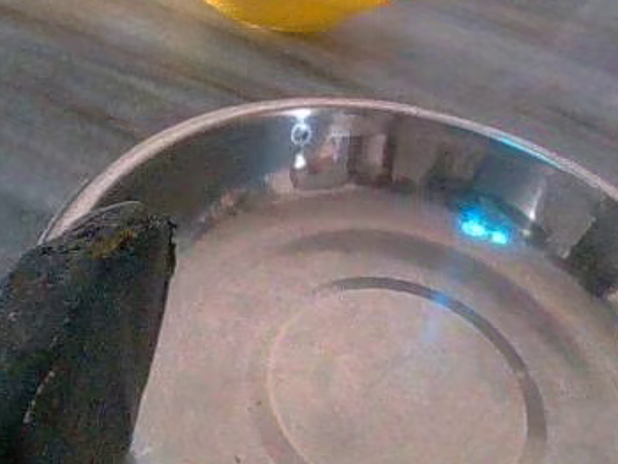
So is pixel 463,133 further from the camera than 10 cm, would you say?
Yes.

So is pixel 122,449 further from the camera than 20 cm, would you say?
No.

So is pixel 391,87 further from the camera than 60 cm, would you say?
No.

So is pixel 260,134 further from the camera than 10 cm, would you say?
Yes.

